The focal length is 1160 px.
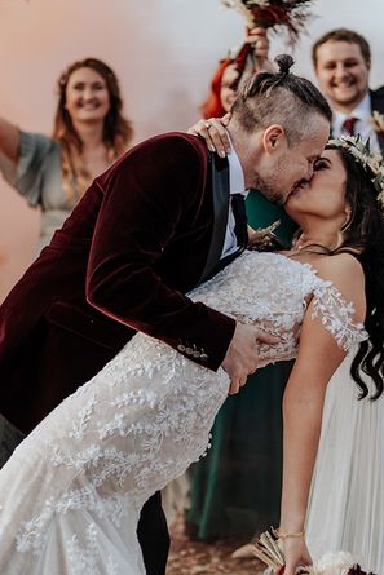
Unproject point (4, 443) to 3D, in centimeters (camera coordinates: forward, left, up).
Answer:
(430, 69, -58)

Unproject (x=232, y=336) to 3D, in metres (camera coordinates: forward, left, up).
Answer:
(2.51, -0.09, -0.11)

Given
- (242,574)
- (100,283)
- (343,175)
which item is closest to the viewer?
(100,283)

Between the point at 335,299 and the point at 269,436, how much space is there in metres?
2.79

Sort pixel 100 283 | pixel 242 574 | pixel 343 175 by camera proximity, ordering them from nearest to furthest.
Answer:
pixel 100 283
pixel 343 175
pixel 242 574

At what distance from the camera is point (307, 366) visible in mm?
2777

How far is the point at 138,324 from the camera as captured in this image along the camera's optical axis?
8.01 feet

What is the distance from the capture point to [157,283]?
7.94ft

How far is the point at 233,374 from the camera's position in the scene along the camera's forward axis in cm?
256

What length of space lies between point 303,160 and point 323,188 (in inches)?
14.4

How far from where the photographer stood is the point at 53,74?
5449mm

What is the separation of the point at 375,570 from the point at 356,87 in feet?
7.83

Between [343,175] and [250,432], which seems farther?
[250,432]

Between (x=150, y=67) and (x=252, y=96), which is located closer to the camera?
(x=252, y=96)

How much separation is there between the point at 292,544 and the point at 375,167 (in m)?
1.02

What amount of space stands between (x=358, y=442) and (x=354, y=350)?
1.01ft

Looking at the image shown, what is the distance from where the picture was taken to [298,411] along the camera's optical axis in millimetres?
2808

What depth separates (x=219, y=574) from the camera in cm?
521

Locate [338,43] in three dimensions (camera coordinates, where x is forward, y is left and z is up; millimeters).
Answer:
(5360, -674, 1128)

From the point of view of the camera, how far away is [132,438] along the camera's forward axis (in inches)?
99.8

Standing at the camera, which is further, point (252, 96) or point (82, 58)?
point (82, 58)

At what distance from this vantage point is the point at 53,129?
541 cm

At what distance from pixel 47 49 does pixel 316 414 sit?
318 cm
